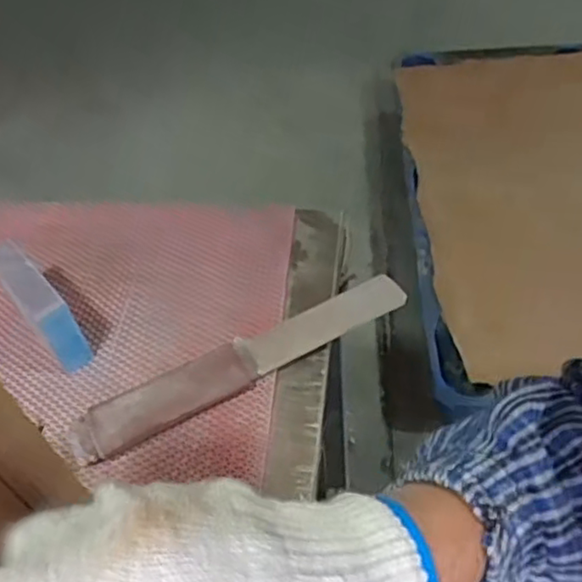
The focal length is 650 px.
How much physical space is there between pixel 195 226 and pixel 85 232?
0.354 ft

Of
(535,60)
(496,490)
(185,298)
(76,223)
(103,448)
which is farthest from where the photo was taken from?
(535,60)

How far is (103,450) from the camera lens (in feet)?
1.497

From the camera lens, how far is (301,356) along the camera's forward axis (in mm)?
507

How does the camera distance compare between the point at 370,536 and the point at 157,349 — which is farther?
the point at 157,349

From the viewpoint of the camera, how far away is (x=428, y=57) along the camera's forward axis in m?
1.813

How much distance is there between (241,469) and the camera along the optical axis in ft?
1.497

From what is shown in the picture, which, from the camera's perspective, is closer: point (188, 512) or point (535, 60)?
point (188, 512)

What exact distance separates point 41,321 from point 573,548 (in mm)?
391

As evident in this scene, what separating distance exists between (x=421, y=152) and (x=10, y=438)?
1399 millimetres

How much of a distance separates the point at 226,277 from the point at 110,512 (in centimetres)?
39.7

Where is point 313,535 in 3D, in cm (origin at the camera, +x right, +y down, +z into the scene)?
(0.7, 7.4, 19.6)

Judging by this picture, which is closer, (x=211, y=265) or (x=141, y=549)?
(x=141, y=549)

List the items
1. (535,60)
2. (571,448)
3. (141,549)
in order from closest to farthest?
1. (141,549)
2. (571,448)
3. (535,60)

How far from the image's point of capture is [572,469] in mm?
247

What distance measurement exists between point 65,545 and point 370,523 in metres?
0.092

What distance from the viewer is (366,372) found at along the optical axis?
1361 mm

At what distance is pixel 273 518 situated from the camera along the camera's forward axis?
0.198 meters

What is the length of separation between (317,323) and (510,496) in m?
0.300

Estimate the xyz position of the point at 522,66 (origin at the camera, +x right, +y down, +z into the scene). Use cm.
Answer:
(67.6, -65.6, 191.8)

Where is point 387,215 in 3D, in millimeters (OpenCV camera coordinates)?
(242, -189, 1642)

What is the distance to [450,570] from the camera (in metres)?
0.206

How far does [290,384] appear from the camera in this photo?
498 millimetres
